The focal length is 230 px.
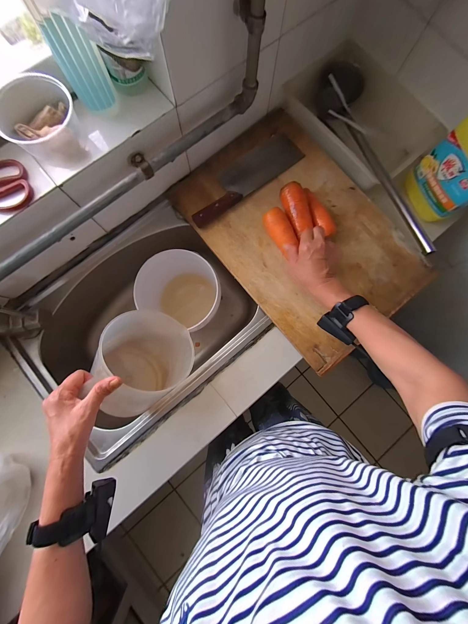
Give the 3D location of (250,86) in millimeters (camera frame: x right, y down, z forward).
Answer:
(31, -425, 429)

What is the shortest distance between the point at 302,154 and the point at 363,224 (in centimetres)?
22.8

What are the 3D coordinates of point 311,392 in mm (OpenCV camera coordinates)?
(442, 461, 1299)

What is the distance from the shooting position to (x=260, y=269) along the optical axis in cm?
53.2

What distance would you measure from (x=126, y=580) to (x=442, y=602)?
1.477 m

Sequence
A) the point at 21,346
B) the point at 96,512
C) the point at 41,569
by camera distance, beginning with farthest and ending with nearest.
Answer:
the point at 21,346, the point at 96,512, the point at 41,569

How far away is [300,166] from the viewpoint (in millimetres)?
560

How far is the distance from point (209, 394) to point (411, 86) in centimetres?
85.4

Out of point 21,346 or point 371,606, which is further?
point 21,346

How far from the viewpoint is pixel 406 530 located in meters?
0.185

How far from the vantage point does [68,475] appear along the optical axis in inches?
11.87

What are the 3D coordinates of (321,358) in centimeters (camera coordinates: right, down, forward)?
(19.5, 10.4, 50.5)

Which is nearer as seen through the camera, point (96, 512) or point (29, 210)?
point (96, 512)

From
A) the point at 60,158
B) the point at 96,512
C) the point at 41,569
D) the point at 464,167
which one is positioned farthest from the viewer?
the point at 464,167

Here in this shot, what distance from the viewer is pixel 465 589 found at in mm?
144

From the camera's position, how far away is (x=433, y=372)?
0.934 feet

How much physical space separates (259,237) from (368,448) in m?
1.396

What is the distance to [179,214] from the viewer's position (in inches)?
22.66

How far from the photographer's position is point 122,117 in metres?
0.433

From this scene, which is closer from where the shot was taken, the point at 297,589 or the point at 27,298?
the point at 297,589

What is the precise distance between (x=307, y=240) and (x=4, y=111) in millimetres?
523

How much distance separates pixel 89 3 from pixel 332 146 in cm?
52.3

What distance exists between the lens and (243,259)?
1.754 ft
